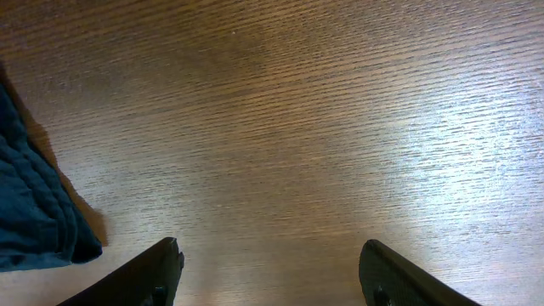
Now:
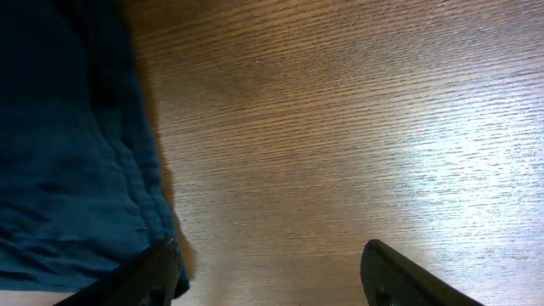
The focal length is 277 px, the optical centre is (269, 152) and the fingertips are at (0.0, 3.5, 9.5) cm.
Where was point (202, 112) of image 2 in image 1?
[178, 89]
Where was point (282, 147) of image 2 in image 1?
[263, 125]
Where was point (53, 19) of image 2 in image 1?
out of view
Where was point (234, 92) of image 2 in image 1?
[210, 66]
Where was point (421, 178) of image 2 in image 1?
[405, 154]
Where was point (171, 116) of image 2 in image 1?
[145, 95]
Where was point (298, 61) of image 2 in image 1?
[276, 32]
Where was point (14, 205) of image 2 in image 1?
out of view
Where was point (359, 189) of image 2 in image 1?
[343, 168]
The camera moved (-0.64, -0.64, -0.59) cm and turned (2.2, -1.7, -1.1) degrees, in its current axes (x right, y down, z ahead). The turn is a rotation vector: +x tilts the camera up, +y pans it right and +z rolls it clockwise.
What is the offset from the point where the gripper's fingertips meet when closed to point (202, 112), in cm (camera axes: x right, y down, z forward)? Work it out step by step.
Same point in image 1: (178, 89)
Lens distortion: small, but there's too little parallax to triangulate reliably
Estimated depth ≈ 15.8 cm
Right of the camera = (x − centre x) × depth / focal length = (202 − 269) × 15.8 / 277 = -3.8 cm
Down from the camera = (y − centre y) × depth / focal length = (112 − 152) × 15.8 / 277 = -2.3 cm
Offset = (right, down, depth) − fingertips = (-3.8, -2.3, 15.8) − (0.0, 3.5, 9.5) = (-3.8, -5.8, 6.3) cm
If I closed now, would that point be between the fingertips? no
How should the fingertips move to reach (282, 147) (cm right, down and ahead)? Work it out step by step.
Same point in image 1: (263, 125)
Lens distortion: small
With the camera's turn undone = (263, 125) rotated by (-2.2, 1.7, 1.1) degrees = (272, 136)
Disparity in y = 136 − 147 = -11 px
Pixels from centre = 136 − 152 = -16 px
Depth = (focal length × move down − pixels from centre × move ahead) / disparity = (277 × (-0.64) − (-16) × (-0.59)) / (-11) = (-177.28 − 9.44) / (-11) = -186.72 / (-11) = 17.0 cm
Right of the camera = (x − centre x) × depth / focal length = (282 − 269) × 17.0 / 277 = 0.8 cm
Down from the camera = (y − centre y) × depth / focal length = (147 − 152) × 17.0 / 277 = -0.3 cm
Offset = (right, down, depth) − fingertips = (0.8, -0.3, 17.0) − (0.0, 3.5, 9.5) = (0.8, -3.8, 7.5) cm
If I closed now, would that point be between the fingertips? no
